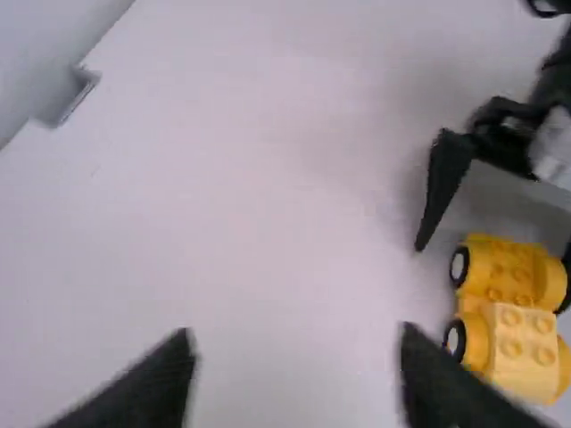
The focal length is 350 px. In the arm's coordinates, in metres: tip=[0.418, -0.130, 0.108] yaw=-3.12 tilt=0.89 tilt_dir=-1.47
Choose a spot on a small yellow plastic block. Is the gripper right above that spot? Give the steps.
Small yellow plastic block: at (522, 366)
Spot straight below the gripper: (315, 361)
Offset right in the picture ~ 0.111 m
Offset up in the picture ~ -0.004 m
Picture right, in the arm's axes = (cos(yaw), sin(yaw)) = (cos(-3.12), sin(-3.12)) = (-1.000, -0.022)
Picture up, in the arm's axes = (-sin(yaw), cos(yaw)) = (0.022, -1.000)
Move = offset right * picture right + offset up * picture up = 0.111 * (-1.000, -0.022) + (-0.004) * (0.022, -1.000) = (-0.111, 0.002) m
Target = tip + move = (0.418, -0.130) + (-0.111, 0.002) = (0.307, -0.128) m
Length of the move = sqrt((-0.111)**2 + 0.002**2) = 0.111 m
Lined up (within 0.02 m)? 0.111 >= 0.02, so no
